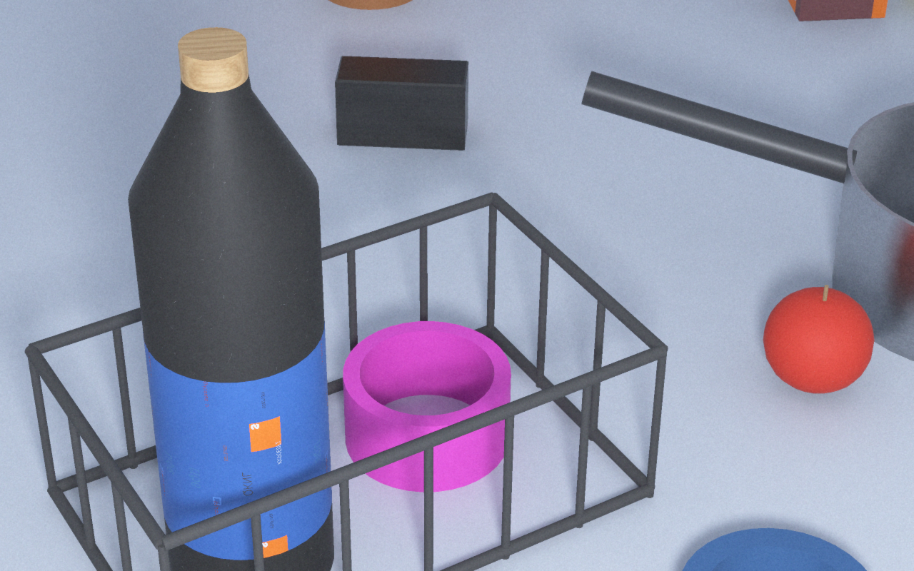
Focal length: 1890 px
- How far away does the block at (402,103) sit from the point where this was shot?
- About 1.322 meters.
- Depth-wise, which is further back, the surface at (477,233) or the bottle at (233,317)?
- The surface at (477,233) is the more distant one.
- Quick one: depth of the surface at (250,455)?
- Around 0.914 meters.
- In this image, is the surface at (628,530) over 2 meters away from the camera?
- No
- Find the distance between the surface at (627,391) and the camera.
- Looks like 1.127 meters.
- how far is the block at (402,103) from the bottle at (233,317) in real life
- Around 0.484 meters.
